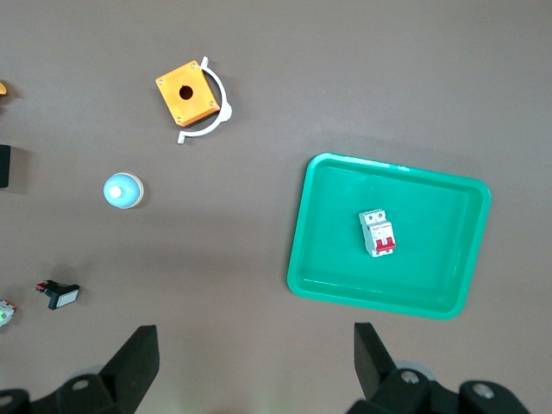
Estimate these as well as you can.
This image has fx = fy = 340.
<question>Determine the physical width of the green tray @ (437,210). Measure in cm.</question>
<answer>Approximately 33.0 centimetres.</answer>
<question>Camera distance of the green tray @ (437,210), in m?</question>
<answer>Approximately 0.614 metres.</answer>
